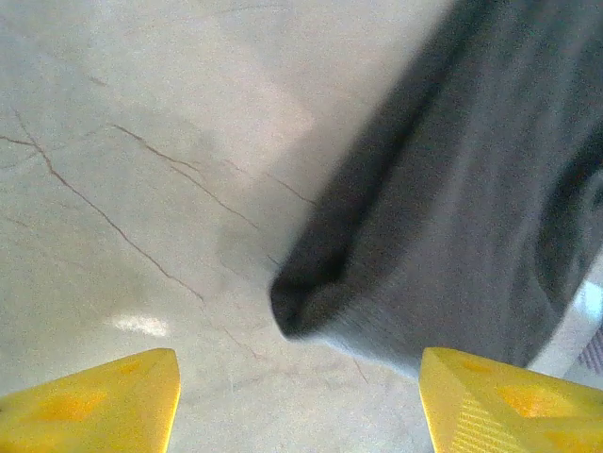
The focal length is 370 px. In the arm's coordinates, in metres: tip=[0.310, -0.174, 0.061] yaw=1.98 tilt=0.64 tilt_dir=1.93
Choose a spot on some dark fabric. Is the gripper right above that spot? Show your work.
Dark fabric: pixel (453, 235)
Where the gripper would land: (236, 303)
Error right in the picture: about 0.083 m
Error up in the picture: about 0.005 m
Picture right, in the arm's axes = (cos(yaw), sin(yaw)) = (cos(1.98), sin(1.98)) = (-0.398, 0.917)
Picture up, in the arm's axes = (-sin(yaw), cos(yaw)) = (-0.917, -0.398)
Move = error right * picture right + error up * picture up = 0.083 * (-0.398, 0.917) + 0.005 * (-0.917, -0.398) = (-0.038, 0.074) m
Target = tip + move = (0.310, -0.174) + (-0.038, 0.074) = (0.272, -0.100) m
Length of the move = sqrt((-0.038)^2 + 0.074^2) = 0.083 m
Lined up (within 0.02 m)? 0.083 >= 0.02, so no
